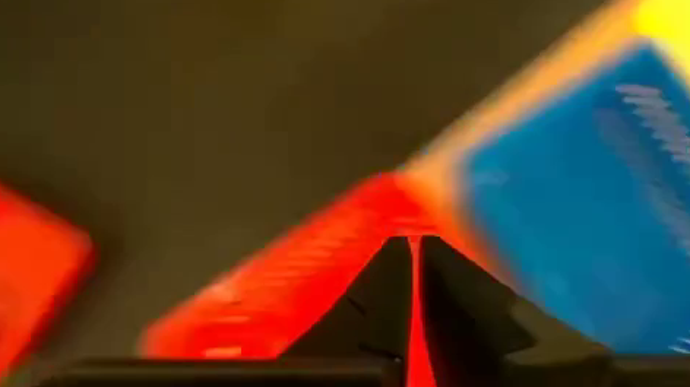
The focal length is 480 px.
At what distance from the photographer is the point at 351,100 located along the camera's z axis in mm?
419

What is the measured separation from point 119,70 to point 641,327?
1.395ft

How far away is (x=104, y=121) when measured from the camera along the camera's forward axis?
40.2 cm

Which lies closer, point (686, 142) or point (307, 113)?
point (686, 142)

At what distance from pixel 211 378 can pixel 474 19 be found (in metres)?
0.463

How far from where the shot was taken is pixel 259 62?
420mm

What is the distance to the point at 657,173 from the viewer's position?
245 millimetres

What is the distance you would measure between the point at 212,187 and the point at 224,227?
0.034 meters

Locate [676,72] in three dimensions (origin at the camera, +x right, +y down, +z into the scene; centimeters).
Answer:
(16.0, -5.9, 21.7)

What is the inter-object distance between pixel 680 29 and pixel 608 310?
15.4 centimetres

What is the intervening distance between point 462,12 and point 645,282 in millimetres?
298

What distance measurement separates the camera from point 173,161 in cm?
39.9

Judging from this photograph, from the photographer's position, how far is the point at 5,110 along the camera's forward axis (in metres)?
0.398

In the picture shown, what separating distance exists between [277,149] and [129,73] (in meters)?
0.140

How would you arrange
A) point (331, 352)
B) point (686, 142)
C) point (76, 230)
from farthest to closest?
1. point (76, 230)
2. point (686, 142)
3. point (331, 352)

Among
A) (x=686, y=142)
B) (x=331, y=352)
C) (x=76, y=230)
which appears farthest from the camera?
(x=76, y=230)

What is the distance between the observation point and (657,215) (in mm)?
253

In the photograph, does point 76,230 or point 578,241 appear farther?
point 76,230

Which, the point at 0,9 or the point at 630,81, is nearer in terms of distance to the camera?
the point at 630,81

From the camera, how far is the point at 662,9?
23.4 cm

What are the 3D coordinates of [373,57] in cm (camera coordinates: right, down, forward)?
(2.6, -12.3, 42.8)

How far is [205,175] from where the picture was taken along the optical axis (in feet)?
1.308

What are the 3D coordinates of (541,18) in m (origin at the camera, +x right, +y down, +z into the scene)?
(0.191, -0.171, 0.446)
